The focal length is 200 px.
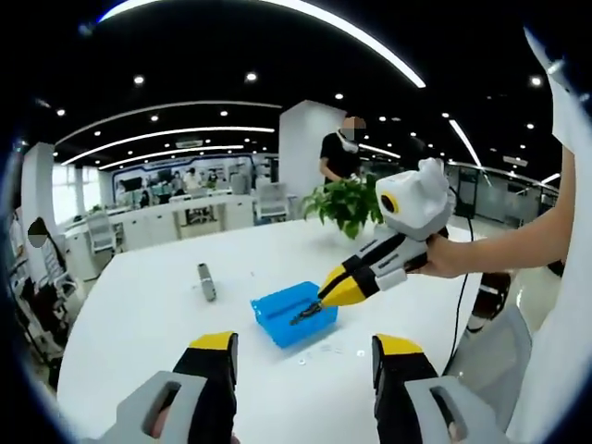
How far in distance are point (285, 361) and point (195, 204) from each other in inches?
109.17

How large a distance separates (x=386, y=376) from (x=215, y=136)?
6.067 meters

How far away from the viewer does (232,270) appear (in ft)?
2.109

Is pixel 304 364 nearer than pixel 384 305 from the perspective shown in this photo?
Yes

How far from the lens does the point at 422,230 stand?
17.5 cm

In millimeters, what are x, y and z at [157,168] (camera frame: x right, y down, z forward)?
(-4160, -2019, 4005)

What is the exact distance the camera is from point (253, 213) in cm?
292.9

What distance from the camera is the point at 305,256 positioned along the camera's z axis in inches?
30.42

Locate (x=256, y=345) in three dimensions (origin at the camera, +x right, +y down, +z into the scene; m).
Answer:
(-0.101, 0.209, 0.344)

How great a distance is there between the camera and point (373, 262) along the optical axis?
0.757 ft

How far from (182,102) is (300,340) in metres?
3.860

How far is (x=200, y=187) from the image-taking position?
14.563 feet

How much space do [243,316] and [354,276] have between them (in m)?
0.329

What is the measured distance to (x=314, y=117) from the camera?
2861 millimetres

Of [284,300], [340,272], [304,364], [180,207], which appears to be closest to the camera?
[340,272]

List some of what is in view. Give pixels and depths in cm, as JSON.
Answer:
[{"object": "white worktop", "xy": [148, 324], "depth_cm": 33.5}, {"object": "washers", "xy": [302, 362], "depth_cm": 31.1}, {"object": "tweezers", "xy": [305, 314], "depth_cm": 22.7}]

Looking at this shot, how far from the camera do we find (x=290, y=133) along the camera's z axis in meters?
3.340

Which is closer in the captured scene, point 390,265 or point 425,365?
point 425,365
